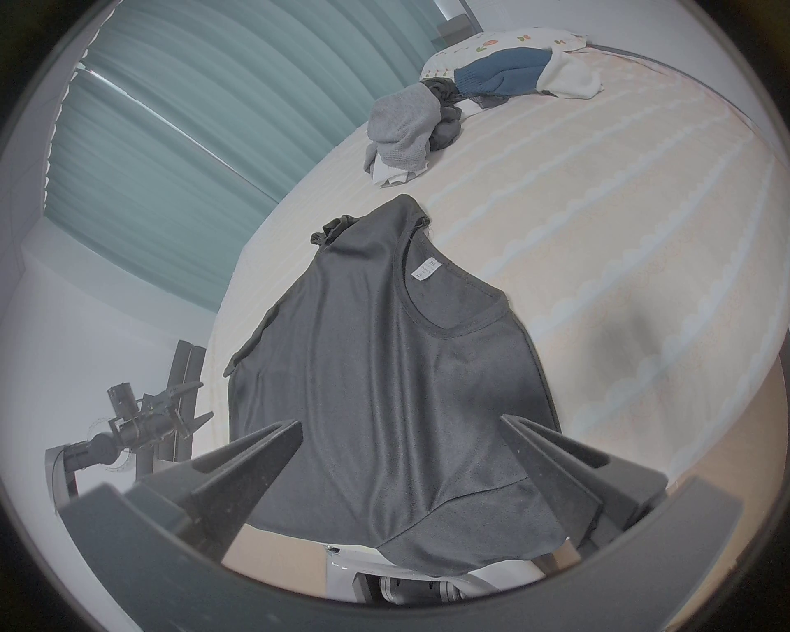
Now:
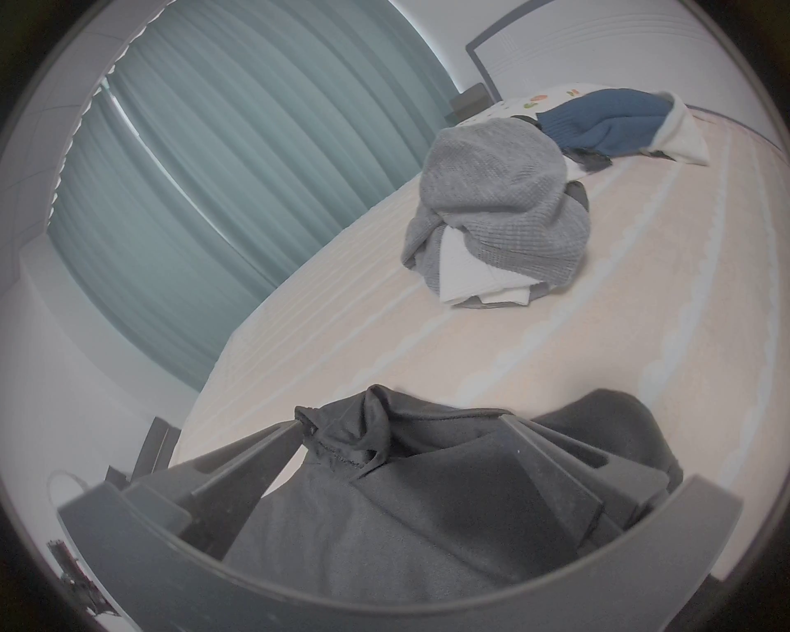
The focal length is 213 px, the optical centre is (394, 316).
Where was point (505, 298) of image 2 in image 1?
[396, 180]
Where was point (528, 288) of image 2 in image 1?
[404, 174]
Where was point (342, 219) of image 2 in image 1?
[331, 136]
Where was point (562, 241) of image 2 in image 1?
[409, 153]
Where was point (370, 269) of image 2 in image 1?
[349, 176]
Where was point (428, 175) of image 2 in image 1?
[370, 124]
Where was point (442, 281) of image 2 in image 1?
[373, 175]
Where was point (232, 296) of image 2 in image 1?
[238, 217]
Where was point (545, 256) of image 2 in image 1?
[402, 160]
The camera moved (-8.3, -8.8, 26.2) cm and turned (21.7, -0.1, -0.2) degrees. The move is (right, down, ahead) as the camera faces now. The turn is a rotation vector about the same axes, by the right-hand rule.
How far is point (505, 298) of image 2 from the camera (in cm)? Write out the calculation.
Match in image 1: (396, 180)
Lens distortion: too large to triangulate
Estimated depth: about 15.2 cm
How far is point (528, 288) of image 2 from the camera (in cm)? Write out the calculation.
Match in image 1: (404, 174)
Lens distortion: too large to triangulate
Estimated depth: about 14.3 cm
